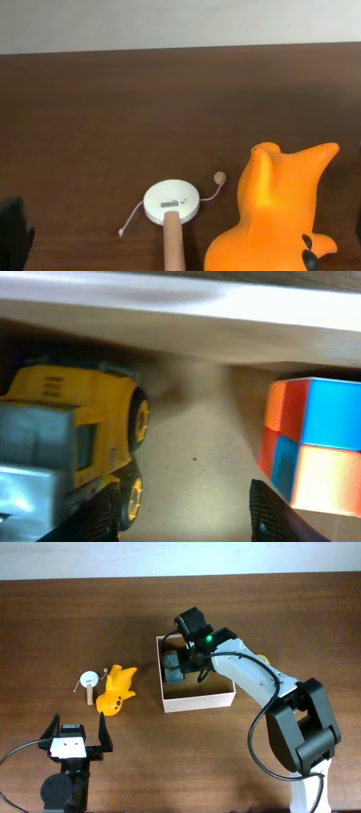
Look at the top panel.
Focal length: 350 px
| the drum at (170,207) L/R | left |
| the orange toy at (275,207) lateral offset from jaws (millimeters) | 53 to the right |
